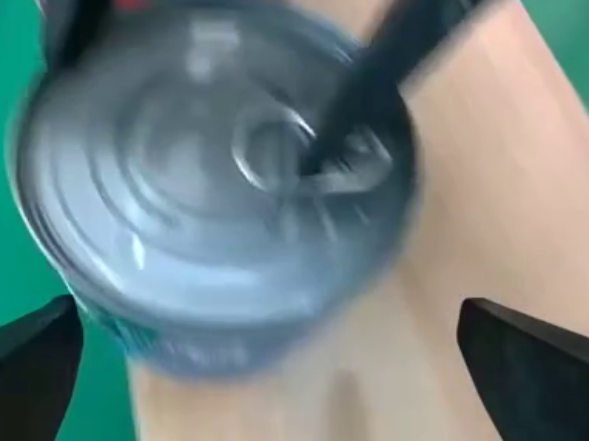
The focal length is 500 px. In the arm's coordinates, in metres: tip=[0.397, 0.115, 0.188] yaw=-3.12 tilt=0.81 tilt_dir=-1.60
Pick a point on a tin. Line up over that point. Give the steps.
Tin: pixel (210, 256)
Spot straight below the gripper: (275, 318)
Error right in the image ≈ -0.015 m
Error up in the image ≈ 0.007 m
Image right, in the arm's axes = (cos(yaw), sin(yaw)) = (cos(-3.12), sin(-3.12)) = (-1.000, -0.022)
Image up, in the arm's axes = (-sin(yaw), cos(yaw)) = (0.022, -1.000)
Move = error right × image right + error up × image up = -0.015 × (-1.000, -0.022) + 0.007 × (0.022, -1.000) = (0.015, -0.007) m
Target = tip + move = (0.397, 0.115) + (0.015, -0.007) = (0.412, 0.108) m
Length of the move = √(0.015² + (-0.007)²) = 0.017 m
Already lined up (within 0.02 m)? 0.017 < 0.02, so yes
